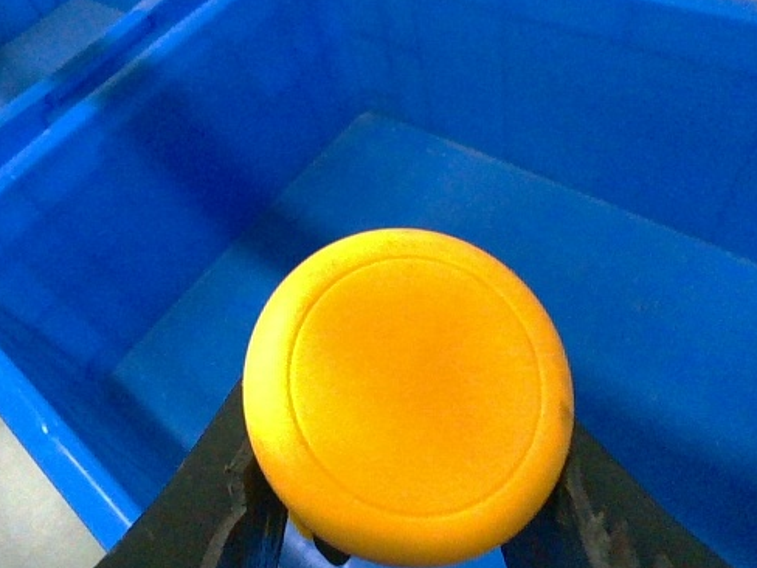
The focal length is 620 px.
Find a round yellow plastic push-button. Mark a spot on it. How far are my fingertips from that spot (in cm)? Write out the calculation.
Where the fingertips would meet: at (377, 359), depth ~ 10.1 cm
Round yellow plastic push-button: at (410, 393), depth ~ 6.9 cm
Ahead = object depth - fingertip depth = 6.9 - 10.1 = -3.2 cm
Right of the fingertips ~ 0.1 cm
Down from the fingertips ~ -0.3 cm
Distance = sqrt(ahead**2 + right**2 + down**2) = sqrt((-3.2)**2 + 0.1**2 + (-0.3)**2) = 3.2 cm
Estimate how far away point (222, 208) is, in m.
0.438
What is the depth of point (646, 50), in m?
0.301
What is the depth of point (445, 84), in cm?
42.2
